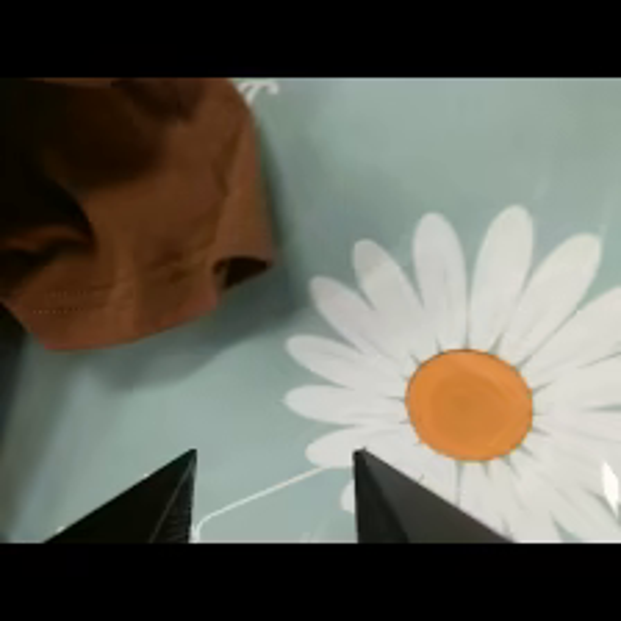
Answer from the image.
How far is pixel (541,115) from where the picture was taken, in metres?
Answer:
About 0.17 metres.
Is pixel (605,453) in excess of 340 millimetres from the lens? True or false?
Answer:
False
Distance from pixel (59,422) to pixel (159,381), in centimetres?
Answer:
Close to 6 centimetres.
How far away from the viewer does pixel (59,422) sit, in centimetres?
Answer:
About 28 centimetres.
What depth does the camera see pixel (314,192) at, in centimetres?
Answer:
Pixel (314,192) sits about 20 centimetres away.
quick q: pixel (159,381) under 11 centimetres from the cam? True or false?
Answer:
False
